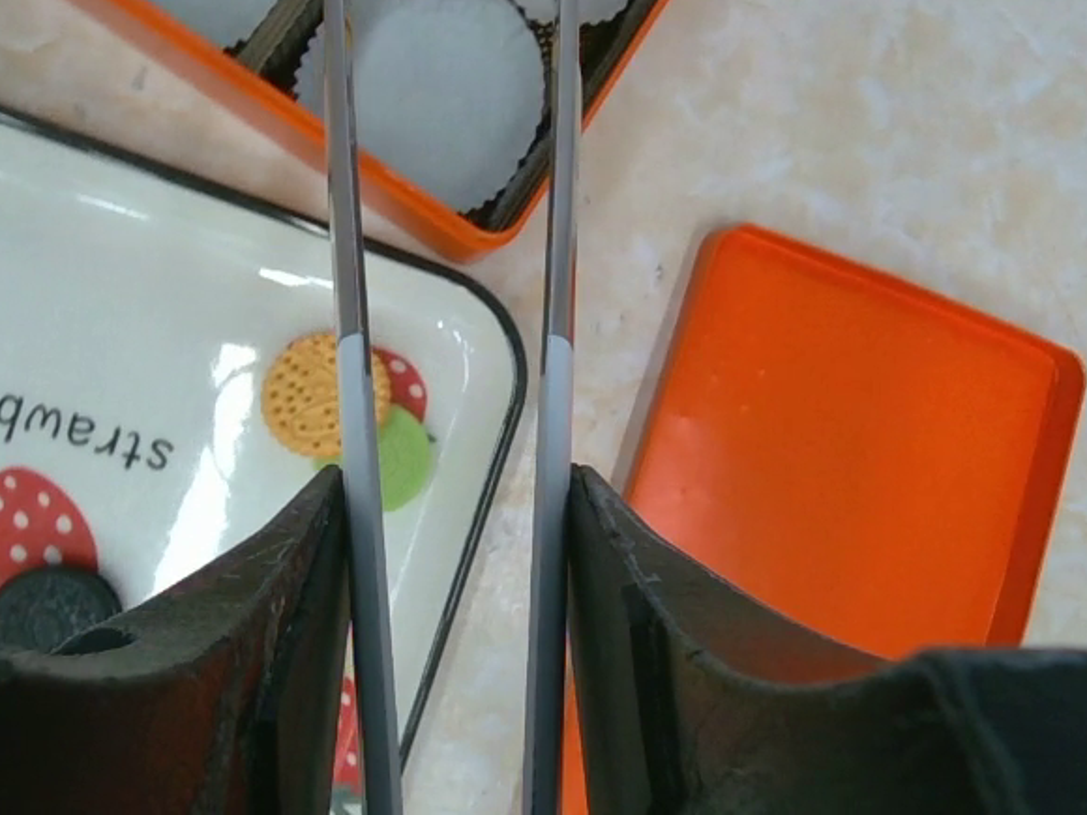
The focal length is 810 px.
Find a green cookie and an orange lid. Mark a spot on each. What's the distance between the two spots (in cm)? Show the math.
Green cookie: pixel (405, 458), depth ≈ 31.9 cm
Orange lid: pixel (851, 458), depth ≈ 37.0 cm
Offset across the image ≈ 19.9 cm
Depth offset = 37.0 − 31.9 = 5.1 cm
Total distance = √(offset across the image² + depth offset²) = √(19.9² + 5.1²) = 20.5 cm
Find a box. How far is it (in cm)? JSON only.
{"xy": [250, 88], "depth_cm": 27.1}
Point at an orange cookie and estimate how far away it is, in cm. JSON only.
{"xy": [300, 379], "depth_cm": 30.6}
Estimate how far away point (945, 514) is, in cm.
38.0
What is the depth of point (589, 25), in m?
0.318
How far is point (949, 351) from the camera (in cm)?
37.9
